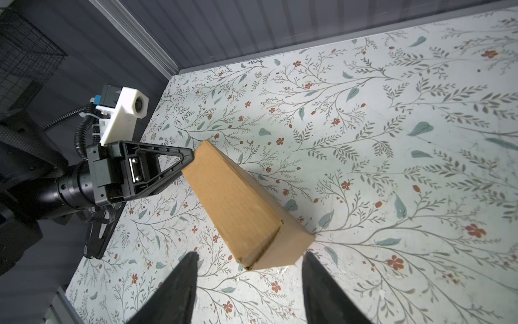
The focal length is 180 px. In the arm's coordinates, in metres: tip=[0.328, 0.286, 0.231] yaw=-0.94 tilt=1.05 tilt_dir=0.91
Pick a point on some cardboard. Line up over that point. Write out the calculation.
Cardboard: at (267, 240)
Going straight down, the gripper lands at: (312, 265)
Gap right in the picture ≈ -0.011 m
Gap up in the picture ≈ 0.017 m
Picture right, in the arm's axes = (cos(yaw), sin(yaw)) = (cos(-0.94), sin(-0.94)) = (0.590, -0.808)
Picture up, in the arm's axes = (-sin(yaw), cos(yaw)) = (0.808, 0.590)
Move = gap right · picture right + gap up · picture up = -0.011 · (0.590, -0.808) + 0.017 · (0.808, 0.590) = (0.007, 0.019) m
Target = tip + move = (0.328, 0.286) + (0.007, 0.019) = (0.335, 0.305) m
Length of the move = √(0.007² + 0.019²) = 0.02025 m
Lined up before the move (within 0.02 m)? 0.02025 ≥ 0.02, so no
